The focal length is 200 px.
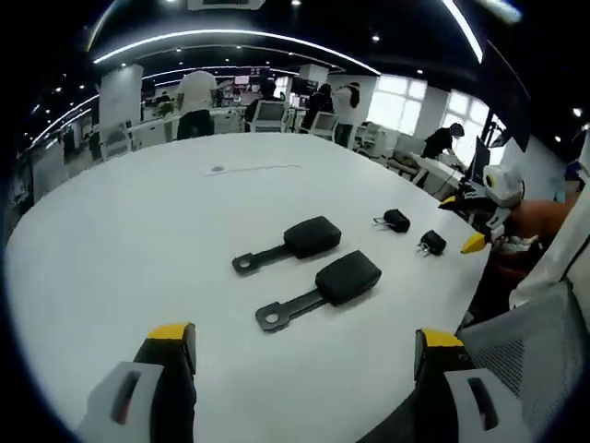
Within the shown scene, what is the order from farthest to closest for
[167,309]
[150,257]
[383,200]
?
[383,200]
[150,257]
[167,309]

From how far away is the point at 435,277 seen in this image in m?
0.265

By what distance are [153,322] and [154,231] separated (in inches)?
6.13

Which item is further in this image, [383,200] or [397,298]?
[383,200]

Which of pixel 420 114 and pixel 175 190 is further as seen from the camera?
pixel 420 114

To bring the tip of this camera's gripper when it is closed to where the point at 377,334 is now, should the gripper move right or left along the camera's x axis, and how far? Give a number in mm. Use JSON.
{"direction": "right", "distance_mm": 79}

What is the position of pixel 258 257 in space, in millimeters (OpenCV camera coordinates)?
(-54, 26, 237)

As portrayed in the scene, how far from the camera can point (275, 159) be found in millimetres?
536

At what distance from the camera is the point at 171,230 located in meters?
0.249

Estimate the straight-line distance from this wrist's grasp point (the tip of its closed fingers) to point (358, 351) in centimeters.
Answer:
9.3

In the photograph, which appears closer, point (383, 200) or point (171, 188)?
point (171, 188)

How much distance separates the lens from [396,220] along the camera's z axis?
0.346 meters

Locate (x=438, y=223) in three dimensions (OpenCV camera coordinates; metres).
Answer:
(0.350, -0.034, 0.416)

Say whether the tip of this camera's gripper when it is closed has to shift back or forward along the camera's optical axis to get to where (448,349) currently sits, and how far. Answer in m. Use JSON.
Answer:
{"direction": "back", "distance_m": 0.052}

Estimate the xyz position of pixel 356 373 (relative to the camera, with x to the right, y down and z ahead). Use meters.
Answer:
(0.051, 0.130, 0.149)

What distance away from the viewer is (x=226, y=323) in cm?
16.8

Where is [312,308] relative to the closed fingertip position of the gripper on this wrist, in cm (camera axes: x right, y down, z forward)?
(0.8, 1.9, 8.6)

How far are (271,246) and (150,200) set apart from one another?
275 millimetres

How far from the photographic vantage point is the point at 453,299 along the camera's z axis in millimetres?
231

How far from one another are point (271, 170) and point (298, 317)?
375 mm

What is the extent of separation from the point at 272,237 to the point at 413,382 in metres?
0.260

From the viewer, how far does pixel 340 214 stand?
1.159 feet

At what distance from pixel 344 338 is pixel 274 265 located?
119mm

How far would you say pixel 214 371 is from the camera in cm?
12.9

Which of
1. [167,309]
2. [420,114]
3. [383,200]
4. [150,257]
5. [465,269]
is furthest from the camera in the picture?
[420,114]

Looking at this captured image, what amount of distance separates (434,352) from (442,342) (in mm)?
11

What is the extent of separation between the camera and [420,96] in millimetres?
2613
